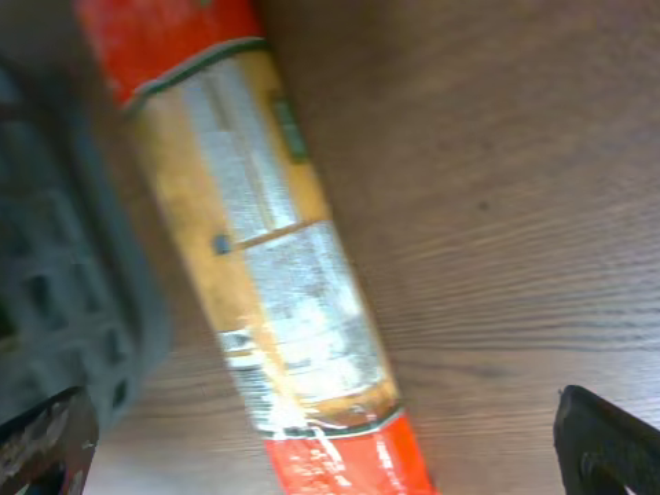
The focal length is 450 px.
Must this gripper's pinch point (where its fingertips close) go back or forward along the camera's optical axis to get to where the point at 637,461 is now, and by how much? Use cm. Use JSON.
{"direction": "back", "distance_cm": 2.5}

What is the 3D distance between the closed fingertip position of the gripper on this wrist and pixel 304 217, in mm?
114

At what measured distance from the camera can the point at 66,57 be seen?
25.4cm

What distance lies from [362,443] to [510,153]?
5.85 inches

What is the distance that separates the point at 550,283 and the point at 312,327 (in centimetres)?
10.6

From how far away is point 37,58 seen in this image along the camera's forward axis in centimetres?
26.2

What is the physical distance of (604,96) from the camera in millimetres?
167

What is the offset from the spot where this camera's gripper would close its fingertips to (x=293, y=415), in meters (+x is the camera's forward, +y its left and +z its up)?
(0.128, 0.018, -0.050)

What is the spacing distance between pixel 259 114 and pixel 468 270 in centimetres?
11.6

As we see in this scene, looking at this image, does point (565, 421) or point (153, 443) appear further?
point (153, 443)

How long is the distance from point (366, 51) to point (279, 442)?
0.197m

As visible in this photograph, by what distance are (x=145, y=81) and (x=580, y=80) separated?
0.601 ft

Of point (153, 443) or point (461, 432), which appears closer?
point (461, 432)

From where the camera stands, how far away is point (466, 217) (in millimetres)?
197

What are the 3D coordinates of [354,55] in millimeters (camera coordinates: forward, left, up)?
(197, -11, 85)

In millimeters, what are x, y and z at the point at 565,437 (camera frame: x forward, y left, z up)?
(91, -48, -39)

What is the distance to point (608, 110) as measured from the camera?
0.552 feet

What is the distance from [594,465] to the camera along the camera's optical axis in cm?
8.1

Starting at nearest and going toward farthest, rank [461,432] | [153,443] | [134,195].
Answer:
[461,432] < [134,195] < [153,443]

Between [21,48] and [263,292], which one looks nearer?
[263,292]

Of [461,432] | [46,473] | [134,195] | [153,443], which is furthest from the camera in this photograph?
[153,443]

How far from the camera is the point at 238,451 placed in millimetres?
287

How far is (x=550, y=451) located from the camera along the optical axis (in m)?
0.212

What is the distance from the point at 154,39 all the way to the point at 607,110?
18.8cm

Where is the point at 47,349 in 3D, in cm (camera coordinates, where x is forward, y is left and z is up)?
(19.1, 12.2, -4.4)

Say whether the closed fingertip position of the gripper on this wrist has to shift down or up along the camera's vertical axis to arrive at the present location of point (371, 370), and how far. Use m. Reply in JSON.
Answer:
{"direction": "down", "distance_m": 0.023}

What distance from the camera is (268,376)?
0.730ft
